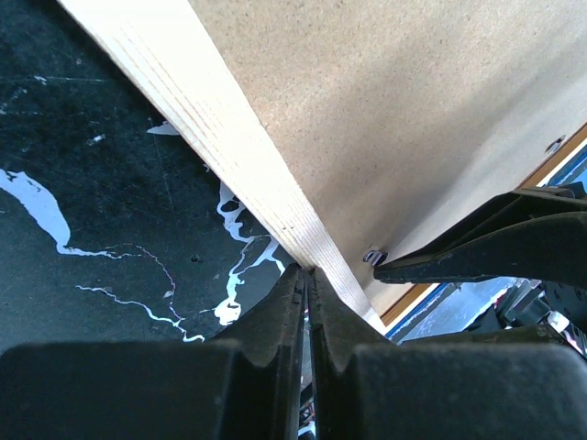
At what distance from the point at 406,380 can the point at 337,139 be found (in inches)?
3.89

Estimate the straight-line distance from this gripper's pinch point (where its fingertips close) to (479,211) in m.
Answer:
0.095

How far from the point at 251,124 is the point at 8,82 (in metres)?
0.046

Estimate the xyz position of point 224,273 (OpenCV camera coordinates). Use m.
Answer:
(-0.025, 0.020, 0.149)

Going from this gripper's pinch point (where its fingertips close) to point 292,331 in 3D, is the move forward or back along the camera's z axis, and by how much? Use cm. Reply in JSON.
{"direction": "back", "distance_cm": 6.3}

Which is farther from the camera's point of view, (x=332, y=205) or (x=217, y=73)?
(x=332, y=205)

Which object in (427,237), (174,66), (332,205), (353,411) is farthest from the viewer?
(427,237)

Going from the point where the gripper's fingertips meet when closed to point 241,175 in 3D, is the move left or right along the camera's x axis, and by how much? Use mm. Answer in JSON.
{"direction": "left", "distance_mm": 17}

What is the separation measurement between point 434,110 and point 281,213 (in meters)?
0.073

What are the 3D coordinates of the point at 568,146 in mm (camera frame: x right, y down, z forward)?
(208, -56, 288)

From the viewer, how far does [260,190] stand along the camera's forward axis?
10.7 centimetres

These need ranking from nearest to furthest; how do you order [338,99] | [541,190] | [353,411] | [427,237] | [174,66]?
[353,411] → [174,66] → [338,99] → [541,190] → [427,237]

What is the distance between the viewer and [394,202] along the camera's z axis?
0.571ft

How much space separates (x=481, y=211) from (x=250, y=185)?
0.424 ft

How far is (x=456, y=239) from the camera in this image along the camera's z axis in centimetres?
18.2

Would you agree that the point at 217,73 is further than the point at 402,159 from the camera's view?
No

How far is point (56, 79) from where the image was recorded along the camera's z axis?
75 millimetres

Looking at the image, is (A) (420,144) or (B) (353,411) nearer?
(B) (353,411)

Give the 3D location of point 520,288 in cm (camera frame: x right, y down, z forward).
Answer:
(51.1, 15.3, 86.2)

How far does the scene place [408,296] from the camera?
0.285 meters

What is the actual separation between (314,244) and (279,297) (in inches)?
1.41

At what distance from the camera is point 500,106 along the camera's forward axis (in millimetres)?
177

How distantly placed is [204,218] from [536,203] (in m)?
0.127

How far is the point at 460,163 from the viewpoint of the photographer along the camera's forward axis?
0.191 m

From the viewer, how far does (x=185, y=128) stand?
0.279ft

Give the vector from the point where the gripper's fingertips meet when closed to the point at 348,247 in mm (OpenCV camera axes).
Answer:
(20, -7, 25)

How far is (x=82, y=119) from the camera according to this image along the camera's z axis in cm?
8.3
